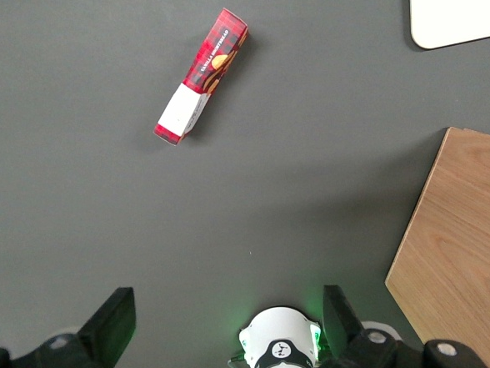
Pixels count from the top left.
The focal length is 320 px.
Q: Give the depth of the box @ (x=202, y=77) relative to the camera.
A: Around 18.8 inches.
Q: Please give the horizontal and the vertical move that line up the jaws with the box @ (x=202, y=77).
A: Left 2.3 inches, then up 6.2 inches.
